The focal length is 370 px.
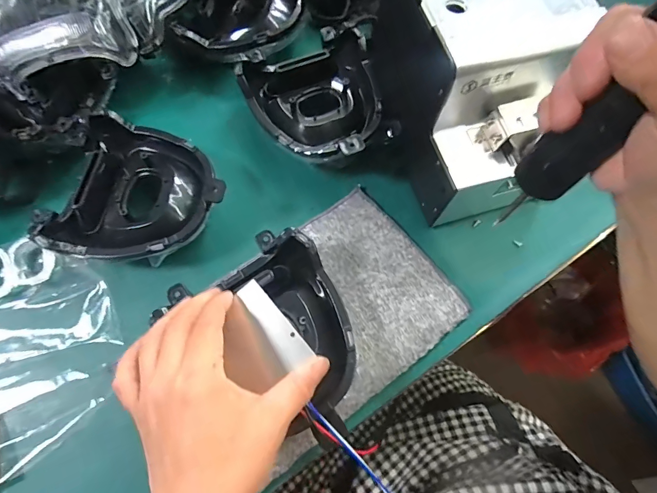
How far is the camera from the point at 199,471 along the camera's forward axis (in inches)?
7.11

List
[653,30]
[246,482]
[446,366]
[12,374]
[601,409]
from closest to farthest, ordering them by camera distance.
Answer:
[653,30] < [246,482] < [12,374] < [446,366] < [601,409]

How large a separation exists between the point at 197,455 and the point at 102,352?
17.8cm

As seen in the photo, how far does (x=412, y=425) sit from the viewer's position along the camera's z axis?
45.9 centimetres

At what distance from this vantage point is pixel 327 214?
35.6 cm

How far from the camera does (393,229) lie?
0.347m

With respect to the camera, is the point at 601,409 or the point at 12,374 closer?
the point at 12,374

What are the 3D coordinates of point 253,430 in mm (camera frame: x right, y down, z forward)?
(-40, 98, 197)

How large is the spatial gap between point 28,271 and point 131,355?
18.1 centimetres

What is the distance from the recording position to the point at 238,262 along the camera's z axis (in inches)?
13.59

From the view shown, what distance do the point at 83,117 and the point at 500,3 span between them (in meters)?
0.363

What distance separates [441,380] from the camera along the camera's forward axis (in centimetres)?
51.1

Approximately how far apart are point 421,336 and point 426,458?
0.590 ft

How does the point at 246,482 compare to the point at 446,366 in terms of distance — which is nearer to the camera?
the point at 246,482

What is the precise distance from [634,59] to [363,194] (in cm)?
23.2

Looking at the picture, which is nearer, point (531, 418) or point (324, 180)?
point (324, 180)

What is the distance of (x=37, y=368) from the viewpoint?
30.6 centimetres

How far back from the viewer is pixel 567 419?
1103mm

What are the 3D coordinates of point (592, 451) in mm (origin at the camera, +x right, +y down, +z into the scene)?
(769, 595, 1066)

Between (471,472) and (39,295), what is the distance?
0.442 metres

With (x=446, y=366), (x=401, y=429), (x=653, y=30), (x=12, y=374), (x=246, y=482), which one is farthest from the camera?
(x=446, y=366)

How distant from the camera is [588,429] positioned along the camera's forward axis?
107.1cm

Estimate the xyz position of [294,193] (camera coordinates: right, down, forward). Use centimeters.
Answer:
(-3.4, -5.3, 36.7)
